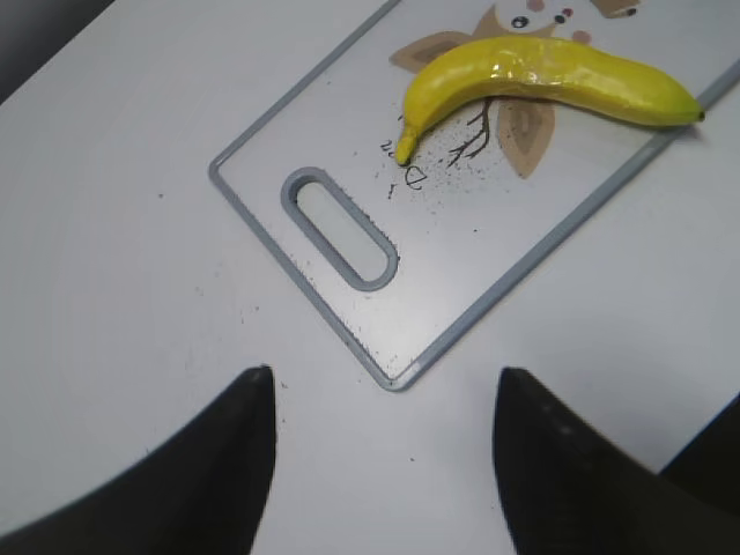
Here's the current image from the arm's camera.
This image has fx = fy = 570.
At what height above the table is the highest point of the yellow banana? 0.041 m.
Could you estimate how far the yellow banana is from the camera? 0.354 m.
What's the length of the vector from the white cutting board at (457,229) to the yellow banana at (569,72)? 0.119 m.
